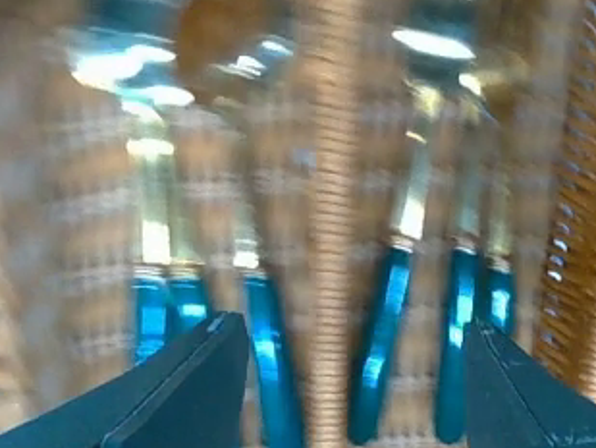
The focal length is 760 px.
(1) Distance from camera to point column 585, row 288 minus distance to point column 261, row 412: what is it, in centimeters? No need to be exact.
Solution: -5 cm
